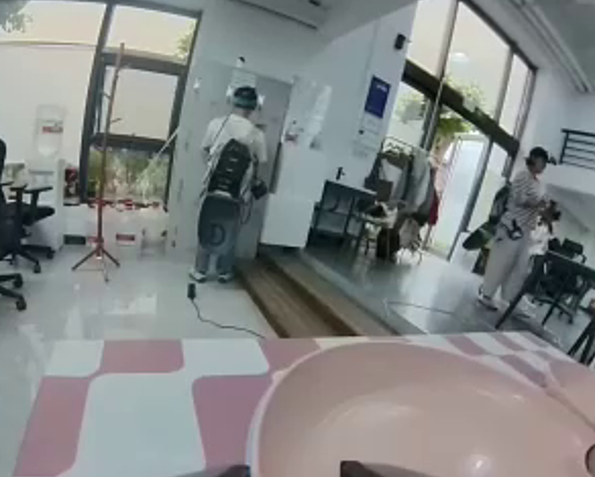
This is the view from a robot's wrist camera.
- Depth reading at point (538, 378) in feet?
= 1.1
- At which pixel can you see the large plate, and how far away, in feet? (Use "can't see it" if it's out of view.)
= (463, 418), 0.5 feet
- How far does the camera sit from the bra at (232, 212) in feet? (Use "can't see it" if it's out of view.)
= can't see it
